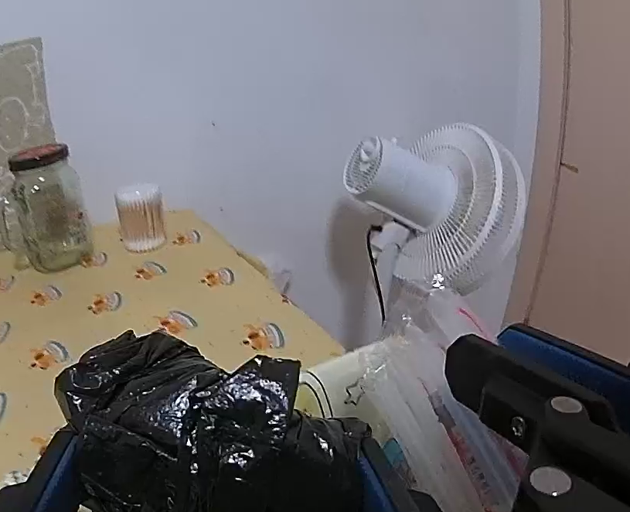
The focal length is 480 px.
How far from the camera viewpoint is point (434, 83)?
0.88 metres

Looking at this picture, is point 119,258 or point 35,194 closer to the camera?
point 35,194

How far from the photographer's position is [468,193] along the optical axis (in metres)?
0.69

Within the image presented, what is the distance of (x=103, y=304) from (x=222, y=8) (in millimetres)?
453

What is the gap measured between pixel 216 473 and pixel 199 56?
639 millimetres

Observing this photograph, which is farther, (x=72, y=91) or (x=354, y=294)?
(x=354, y=294)

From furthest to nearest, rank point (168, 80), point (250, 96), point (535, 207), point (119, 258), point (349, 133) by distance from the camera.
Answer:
point (535, 207)
point (349, 133)
point (250, 96)
point (168, 80)
point (119, 258)

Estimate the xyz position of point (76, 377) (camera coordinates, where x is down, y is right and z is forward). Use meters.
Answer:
(0.031, -0.061, 0.108)

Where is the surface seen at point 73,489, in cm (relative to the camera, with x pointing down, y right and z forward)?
(5.2, -5.3, 8.8)

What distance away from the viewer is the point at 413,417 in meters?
0.14

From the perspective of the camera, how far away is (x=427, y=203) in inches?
27.48

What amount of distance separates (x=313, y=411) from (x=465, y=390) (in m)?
0.10

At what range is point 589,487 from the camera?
0.06 metres

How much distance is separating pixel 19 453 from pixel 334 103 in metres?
0.69

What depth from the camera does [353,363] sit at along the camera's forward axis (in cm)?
21.5

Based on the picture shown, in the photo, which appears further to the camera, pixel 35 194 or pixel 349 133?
pixel 349 133

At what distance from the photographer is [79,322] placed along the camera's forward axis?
40.0 cm

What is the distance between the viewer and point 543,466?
7.0cm

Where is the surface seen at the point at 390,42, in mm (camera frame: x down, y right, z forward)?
(-382, 150, 792)

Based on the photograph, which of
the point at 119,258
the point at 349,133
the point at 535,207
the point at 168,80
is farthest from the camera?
the point at 535,207

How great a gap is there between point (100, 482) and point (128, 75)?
23.60 inches

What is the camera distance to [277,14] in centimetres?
66.1

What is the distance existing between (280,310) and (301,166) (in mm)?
403
